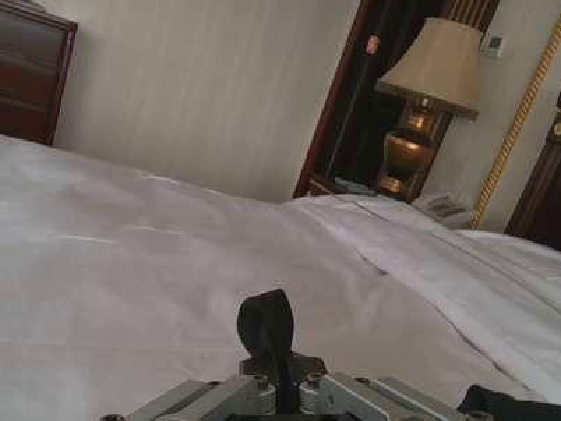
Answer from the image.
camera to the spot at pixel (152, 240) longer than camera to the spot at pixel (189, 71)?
no
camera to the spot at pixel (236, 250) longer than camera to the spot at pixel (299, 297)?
yes
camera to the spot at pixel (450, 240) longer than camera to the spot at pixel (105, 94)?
no
